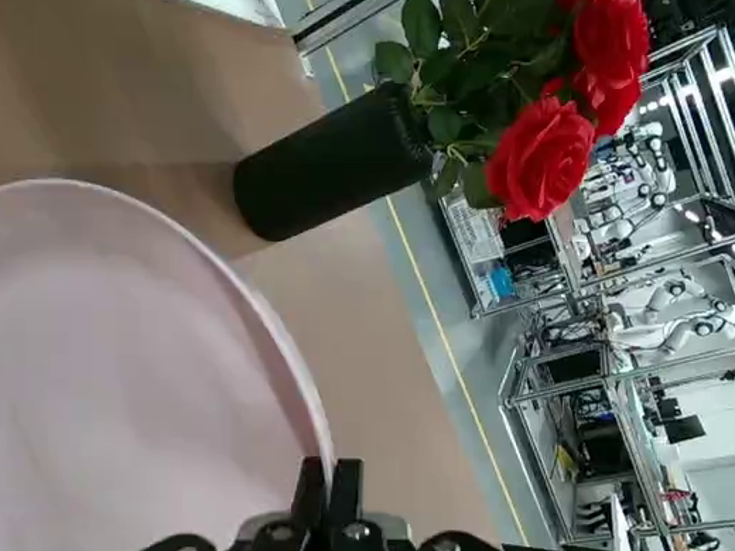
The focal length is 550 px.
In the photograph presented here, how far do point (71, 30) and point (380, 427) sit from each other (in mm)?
510

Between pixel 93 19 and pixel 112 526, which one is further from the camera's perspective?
pixel 93 19

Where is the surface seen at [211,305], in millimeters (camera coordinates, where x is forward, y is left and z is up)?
(164, 47, -9)

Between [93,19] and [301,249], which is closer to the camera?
[93,19]

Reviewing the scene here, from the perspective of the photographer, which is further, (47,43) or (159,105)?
(159,105)

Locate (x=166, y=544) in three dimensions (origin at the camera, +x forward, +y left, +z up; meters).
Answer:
(0.103, 0.039, -0.052)

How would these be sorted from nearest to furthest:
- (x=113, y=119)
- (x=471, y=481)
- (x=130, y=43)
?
(x=113, y=119) < (x=130, y=43) < (x=471, y=481)

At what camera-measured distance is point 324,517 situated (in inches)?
4.65

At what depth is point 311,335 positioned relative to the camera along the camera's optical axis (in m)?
0.598

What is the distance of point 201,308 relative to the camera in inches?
6.52

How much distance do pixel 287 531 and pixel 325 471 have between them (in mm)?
32

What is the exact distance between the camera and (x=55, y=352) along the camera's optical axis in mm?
184

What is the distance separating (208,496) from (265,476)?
0.024 metres

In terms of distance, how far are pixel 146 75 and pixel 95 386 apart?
40.1 cm

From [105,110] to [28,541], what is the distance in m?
0.351

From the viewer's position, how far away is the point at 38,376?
0.187m

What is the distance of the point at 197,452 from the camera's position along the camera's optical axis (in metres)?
0.181

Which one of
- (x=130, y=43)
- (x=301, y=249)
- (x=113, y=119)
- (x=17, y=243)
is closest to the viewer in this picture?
(x=17, y=243)

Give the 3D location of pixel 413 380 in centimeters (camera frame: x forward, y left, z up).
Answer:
(79.3, -6.7, -15.3)

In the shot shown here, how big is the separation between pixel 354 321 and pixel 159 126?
1.069ft

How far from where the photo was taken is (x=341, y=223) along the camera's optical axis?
0.751 metres

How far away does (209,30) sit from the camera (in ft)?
2.039

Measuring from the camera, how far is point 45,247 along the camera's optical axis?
170mm
